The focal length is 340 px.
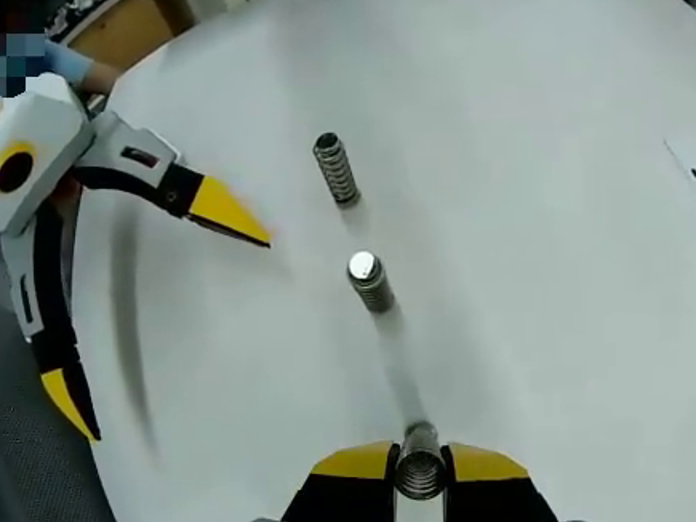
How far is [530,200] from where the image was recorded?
0.627 ft

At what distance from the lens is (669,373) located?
13.2 cm

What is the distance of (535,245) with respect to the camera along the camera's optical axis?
0.180 m

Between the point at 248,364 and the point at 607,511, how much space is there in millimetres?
238

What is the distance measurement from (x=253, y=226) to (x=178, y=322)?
0.098m

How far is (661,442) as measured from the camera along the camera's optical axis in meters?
0.118

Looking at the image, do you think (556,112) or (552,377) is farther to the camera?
(556,112)

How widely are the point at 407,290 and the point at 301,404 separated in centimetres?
8.7

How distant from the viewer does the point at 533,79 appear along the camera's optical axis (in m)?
0.230

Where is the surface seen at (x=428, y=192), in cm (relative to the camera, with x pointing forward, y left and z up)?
(20.5, -4.9, 4.3)

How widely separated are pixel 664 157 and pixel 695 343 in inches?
6.36

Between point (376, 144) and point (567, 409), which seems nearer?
point (567, 409)

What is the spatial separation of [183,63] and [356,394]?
424mm

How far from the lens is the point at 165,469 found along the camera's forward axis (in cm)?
17.6

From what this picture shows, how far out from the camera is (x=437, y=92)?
9.32 inches

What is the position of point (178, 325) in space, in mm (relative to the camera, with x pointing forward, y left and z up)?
(208, 117, -40)

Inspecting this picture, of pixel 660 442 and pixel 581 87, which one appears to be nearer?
pixel 660 442

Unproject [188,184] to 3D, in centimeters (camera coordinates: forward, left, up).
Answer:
(15.6, 8.2, 4.0)

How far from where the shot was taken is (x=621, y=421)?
0.132m

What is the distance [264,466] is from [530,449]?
0.151 m

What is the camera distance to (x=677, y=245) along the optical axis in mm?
158
